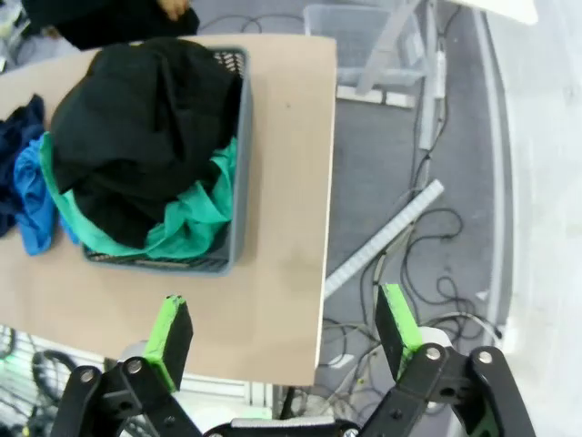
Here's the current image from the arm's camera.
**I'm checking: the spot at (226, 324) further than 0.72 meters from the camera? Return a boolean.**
False

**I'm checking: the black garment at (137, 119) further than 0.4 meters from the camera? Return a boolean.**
False

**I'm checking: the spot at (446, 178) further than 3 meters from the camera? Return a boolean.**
False

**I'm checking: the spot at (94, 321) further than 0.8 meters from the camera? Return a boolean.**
False

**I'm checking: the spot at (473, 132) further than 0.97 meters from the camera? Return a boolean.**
True

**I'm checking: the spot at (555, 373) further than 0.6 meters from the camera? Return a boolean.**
True

